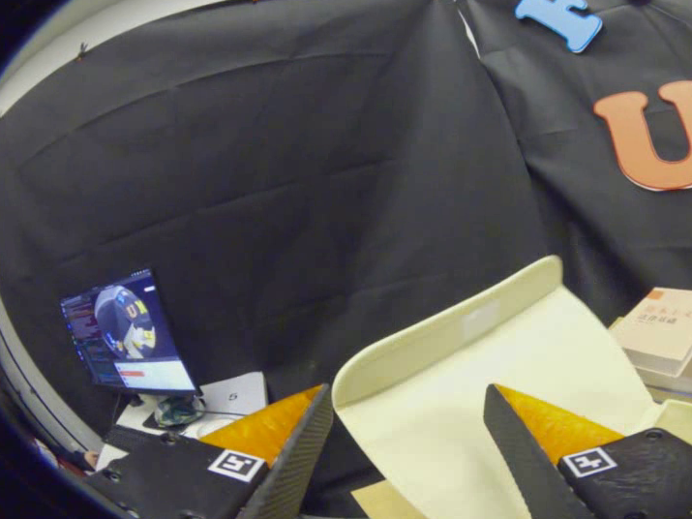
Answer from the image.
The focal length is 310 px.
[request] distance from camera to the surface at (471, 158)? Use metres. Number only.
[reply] 0.82
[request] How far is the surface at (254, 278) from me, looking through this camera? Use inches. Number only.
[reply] 32
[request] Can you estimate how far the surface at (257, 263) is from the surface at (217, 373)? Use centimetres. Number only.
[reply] 41
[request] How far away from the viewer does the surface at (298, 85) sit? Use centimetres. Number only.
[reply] 73
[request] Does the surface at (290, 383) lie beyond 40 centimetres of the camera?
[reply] yes
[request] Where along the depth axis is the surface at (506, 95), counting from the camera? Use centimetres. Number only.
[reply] 82
